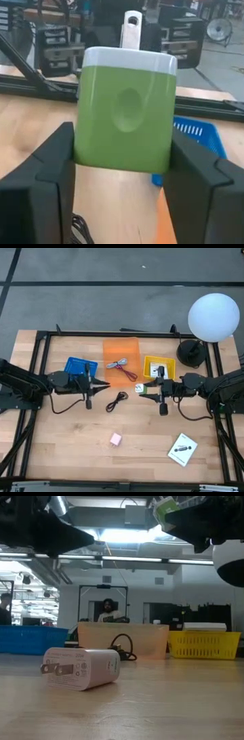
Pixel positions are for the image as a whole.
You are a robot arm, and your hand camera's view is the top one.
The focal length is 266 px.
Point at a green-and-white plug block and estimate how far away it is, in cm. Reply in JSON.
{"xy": [126, 109], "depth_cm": 8.0}
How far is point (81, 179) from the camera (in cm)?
39.8
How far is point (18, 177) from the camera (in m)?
0.063
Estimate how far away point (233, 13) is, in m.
4.498
